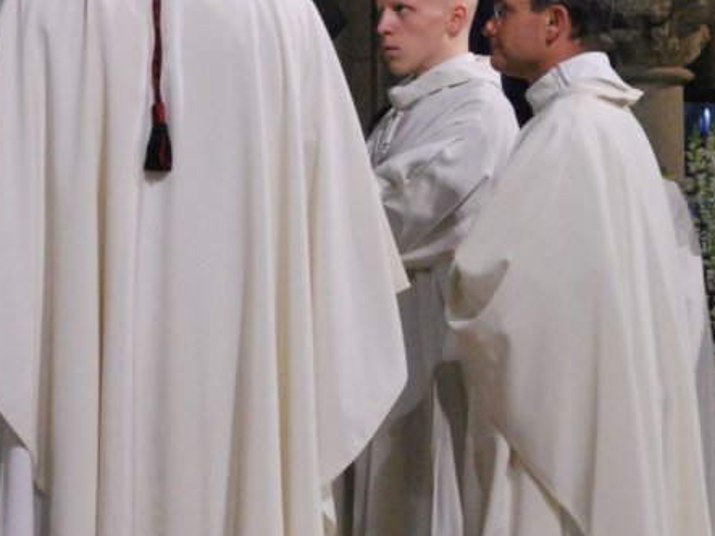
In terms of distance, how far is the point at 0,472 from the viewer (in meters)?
4.21

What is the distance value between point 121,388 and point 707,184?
16.8 ft

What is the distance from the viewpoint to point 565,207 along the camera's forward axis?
4.97m

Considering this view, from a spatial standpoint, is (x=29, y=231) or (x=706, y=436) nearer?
(x=29, y=231)

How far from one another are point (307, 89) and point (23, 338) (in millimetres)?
685

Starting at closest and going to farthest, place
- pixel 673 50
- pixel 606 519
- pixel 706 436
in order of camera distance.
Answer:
pixel 606 519
pixel 706 436
pixel 673 50

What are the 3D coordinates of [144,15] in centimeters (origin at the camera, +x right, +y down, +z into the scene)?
(-36, -43, 428)

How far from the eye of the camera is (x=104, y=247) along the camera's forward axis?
4.24 m

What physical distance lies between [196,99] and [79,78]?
20 cm

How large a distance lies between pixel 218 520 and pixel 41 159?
663 mm

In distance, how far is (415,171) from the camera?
17.3 feet

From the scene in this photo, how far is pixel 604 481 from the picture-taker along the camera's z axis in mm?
4886

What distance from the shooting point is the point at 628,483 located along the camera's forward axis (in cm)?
488

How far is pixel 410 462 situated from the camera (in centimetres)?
526

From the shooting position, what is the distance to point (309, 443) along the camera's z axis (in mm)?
4309

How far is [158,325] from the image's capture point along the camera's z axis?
4243 millimetres

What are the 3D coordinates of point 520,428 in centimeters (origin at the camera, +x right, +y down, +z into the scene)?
(31, 31, 491)

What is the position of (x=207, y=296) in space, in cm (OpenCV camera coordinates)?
(-25, 5, 425)

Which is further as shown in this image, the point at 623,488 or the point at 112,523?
the point at 623,488

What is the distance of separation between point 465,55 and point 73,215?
1514mm

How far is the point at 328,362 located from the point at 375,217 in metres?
0.28

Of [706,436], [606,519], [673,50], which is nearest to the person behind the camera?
[606,519]

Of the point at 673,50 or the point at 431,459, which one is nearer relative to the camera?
the point at 431,459
